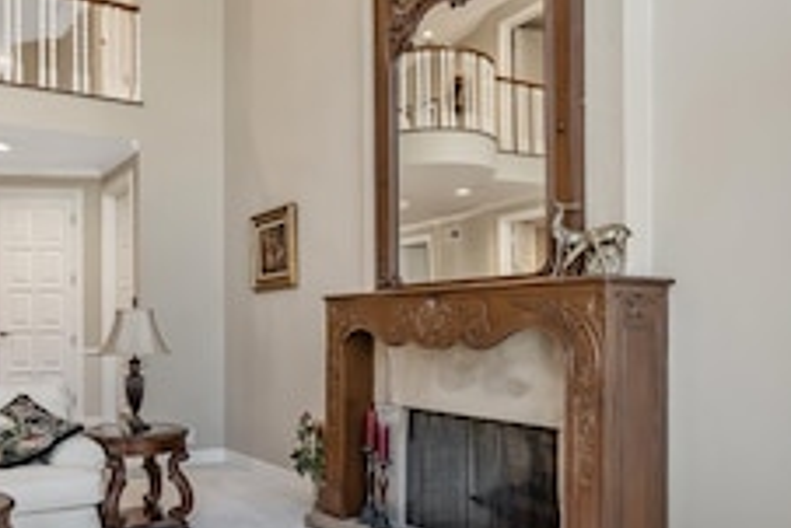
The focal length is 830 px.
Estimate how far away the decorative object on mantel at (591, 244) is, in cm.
309.8
